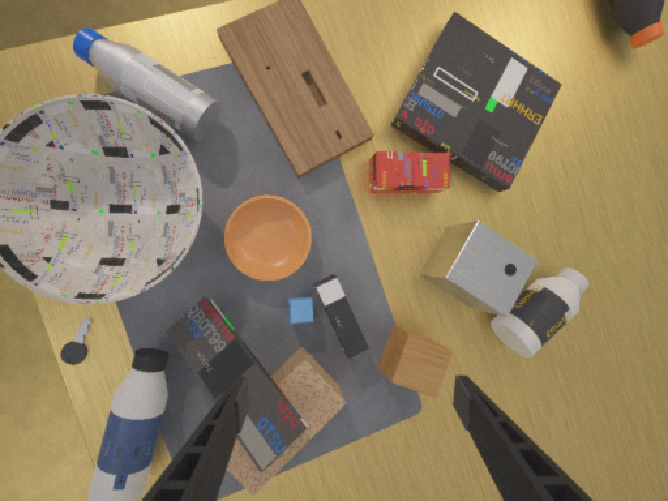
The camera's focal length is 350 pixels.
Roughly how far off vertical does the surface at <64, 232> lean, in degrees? 46
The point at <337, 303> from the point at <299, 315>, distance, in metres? 0.040
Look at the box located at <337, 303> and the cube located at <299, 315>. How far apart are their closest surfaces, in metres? 0.008
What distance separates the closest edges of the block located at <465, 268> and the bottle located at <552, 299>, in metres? 0.019
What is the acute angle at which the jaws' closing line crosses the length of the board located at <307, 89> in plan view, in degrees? 60
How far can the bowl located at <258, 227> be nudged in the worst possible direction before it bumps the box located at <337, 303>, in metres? 0.024
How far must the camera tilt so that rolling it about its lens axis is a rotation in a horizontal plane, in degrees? 8
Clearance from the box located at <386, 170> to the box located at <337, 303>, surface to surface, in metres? 0.100
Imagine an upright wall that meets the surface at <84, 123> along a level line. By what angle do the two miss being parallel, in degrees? 36
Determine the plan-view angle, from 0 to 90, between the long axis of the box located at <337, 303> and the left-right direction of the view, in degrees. 66
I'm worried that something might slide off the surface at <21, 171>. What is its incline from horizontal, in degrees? 54
